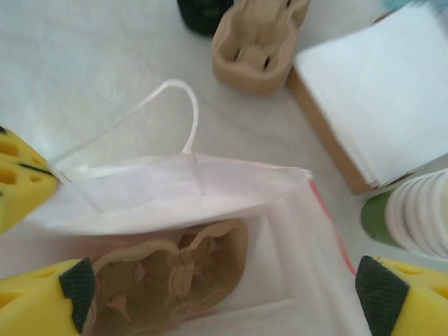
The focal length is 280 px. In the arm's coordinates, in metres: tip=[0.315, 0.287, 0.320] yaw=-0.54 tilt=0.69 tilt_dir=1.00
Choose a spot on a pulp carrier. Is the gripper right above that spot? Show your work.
Pulp carrier: at (168, 272)
Going straight down, the gripper lands at: (218, 243)
Error right in the picture ≈ -0.053 m
Error up in the picture ≈ -0.027 m
Picture right, in the arm's axes = (cos(yaw), sin(yaw)) = (cos(-0.54), sin(-0.54)) = (0.858, -0.514)
Picture up, in the arm's axes = (-sin(yaw), cos(yaw)) = (0.514, 0.858)
Move = error right * picture right + error up * picture up = -0.053 * (0.858, -0.514) + (-0.027) * (0.514, 0.858) = (-0.059, 0.004) m
New position = tip + move = (0.315, 0.287) + (-0.059, 0.004) = (0.256, 0.291) m
Distance to move = sqrt((-0.059)^2 + 0.004^2) = 0.059 m
Lined up (within 0.02 m)? 0.059 >= 0.02, so no
